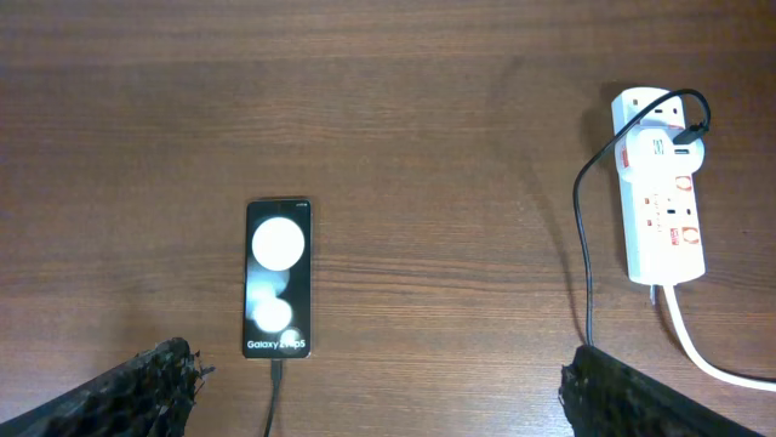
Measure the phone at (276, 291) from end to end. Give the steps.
True size ~ 16.5 cm
Edges: (276, 357), (278, 200)
Size in the image = sqrt((278 - 276)**2 + (357 - 200)**2) = 157 px
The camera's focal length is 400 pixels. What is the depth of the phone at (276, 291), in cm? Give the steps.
Distance = focal length * true size / size in the image = 400 * 16.5 / 157 = 42.0 cm
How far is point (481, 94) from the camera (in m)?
0.457
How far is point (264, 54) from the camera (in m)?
0.478
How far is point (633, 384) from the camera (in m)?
0.072
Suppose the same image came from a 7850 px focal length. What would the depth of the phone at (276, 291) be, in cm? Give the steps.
Distance = focal length * true size / size in the image = 7850 * 16.5 / 157 = 825.0 cm
